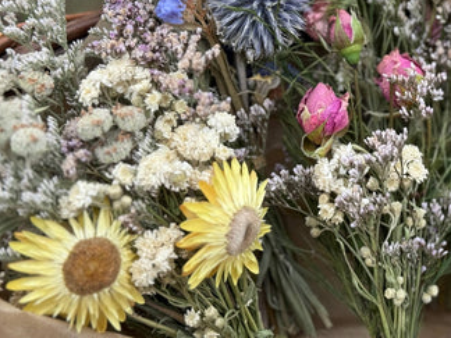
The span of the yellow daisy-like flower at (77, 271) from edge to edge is 59 mm.
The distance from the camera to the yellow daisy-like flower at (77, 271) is 433 mm.
